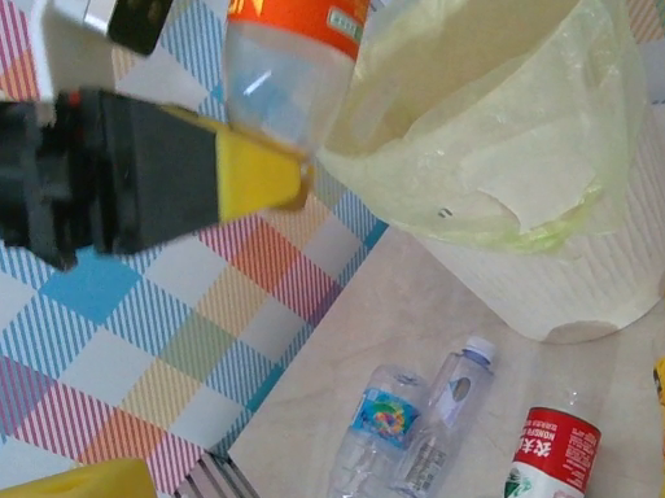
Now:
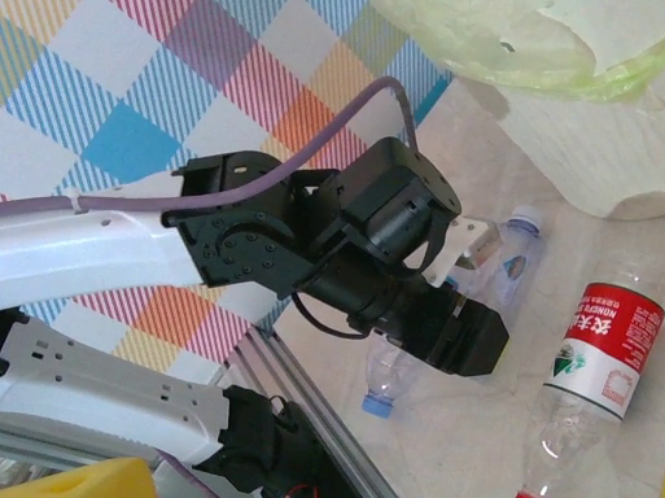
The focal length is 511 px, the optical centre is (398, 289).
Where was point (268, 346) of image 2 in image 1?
[222, 473]
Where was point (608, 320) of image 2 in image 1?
[548, 443]
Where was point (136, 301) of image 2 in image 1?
[84, 433]
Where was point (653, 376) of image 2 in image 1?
[598, 495]
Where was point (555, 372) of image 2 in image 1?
[505, 496]
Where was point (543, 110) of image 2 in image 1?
[480, 258]
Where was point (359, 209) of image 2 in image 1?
moved
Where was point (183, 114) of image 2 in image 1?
hidden
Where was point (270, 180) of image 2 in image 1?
moved
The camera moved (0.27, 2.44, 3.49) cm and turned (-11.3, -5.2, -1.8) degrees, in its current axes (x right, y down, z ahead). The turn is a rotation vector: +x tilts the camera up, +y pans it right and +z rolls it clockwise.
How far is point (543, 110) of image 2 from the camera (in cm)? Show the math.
Same point in image 1: (480, 258)
Lens distortion: small
Corrected for the turn = (480, 258) rotated by (11.3, 5.2, 1.8) degrees = (535, 156)
Shift in y = 156 - 110 = 46 px
Pixels from centre = 156 - 289 = -133 px
Depth = (focal length * move down - pixels from centre * move ahead) / shift = (511 * 2.44 - (-133) * 3.49) / 46 = (1246.84 - (-464.17)) / 46 = 1711.01 / 46 = 37.2 cm
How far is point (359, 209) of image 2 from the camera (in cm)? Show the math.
Same point in image 1: it moved, so can't triangulate
Depth by eye ~ 31.4 cm
